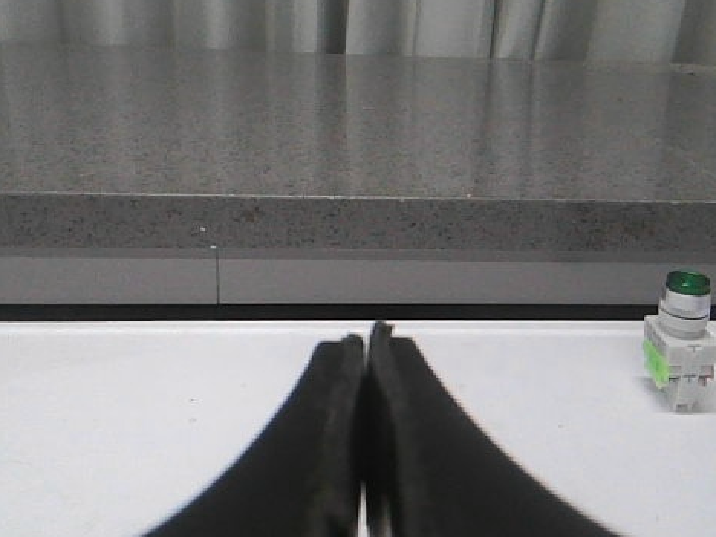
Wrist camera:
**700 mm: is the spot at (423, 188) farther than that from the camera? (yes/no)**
no

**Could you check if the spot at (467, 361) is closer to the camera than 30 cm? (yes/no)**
no

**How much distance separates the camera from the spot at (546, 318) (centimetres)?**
56.4 cm

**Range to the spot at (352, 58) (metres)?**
1.073 m

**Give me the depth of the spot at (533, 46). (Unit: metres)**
1.125 m

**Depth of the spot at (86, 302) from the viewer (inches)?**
21.0 in

